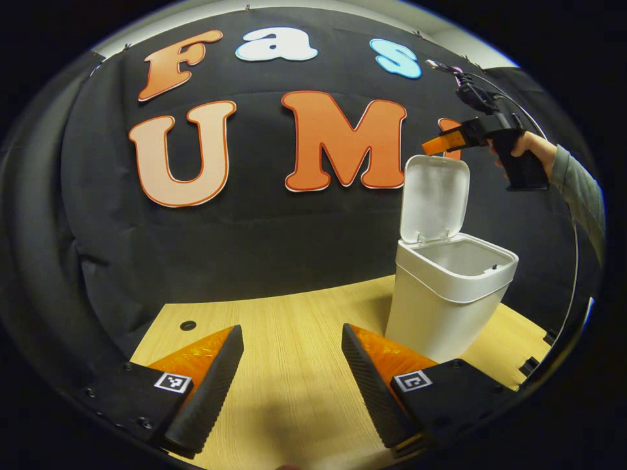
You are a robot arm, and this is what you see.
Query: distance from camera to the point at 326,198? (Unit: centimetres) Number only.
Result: 55.7
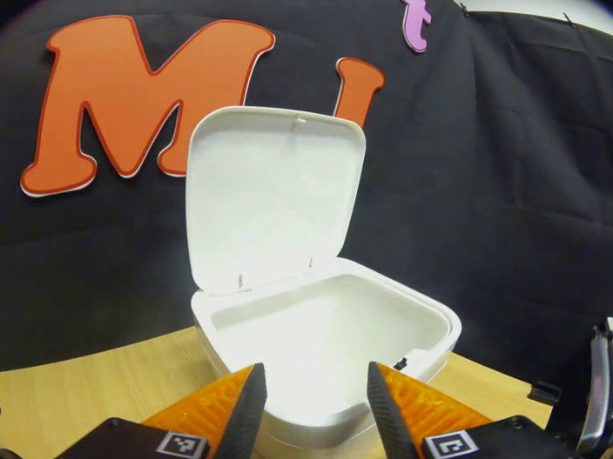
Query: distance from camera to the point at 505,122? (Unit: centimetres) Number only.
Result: 68.8
